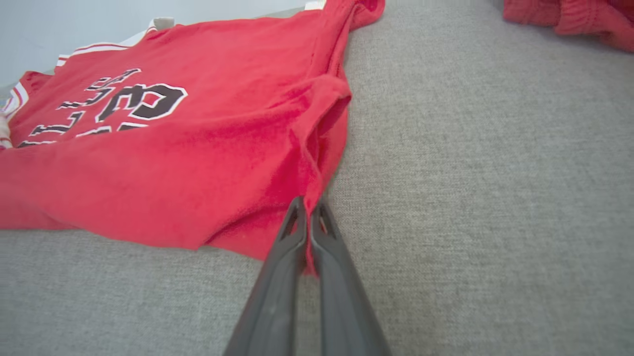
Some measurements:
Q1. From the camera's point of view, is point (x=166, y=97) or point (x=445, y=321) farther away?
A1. It's point (x=166, y=97).

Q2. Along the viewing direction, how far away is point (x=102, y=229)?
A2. It's about 125 mm away.

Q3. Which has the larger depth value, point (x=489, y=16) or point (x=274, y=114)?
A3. The farther one is point (x=489, y=16).

